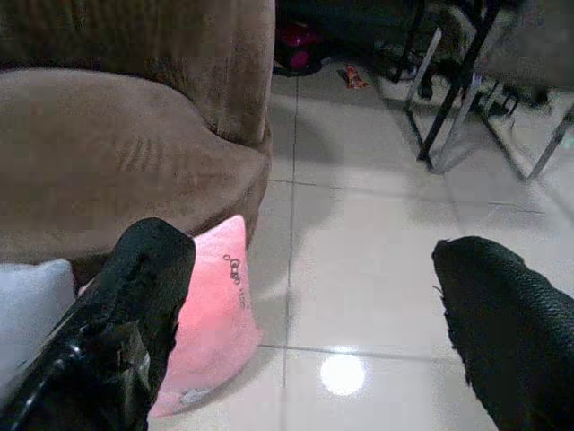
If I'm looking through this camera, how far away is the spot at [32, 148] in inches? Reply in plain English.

Maybe 24.2 inches.

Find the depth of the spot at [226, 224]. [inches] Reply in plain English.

Looks like 24.6 inches.

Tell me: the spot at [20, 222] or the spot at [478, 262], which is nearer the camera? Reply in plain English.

That's the spot at [478, 262].

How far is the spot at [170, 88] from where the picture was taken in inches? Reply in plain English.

Somewhere near 33.3 inches.

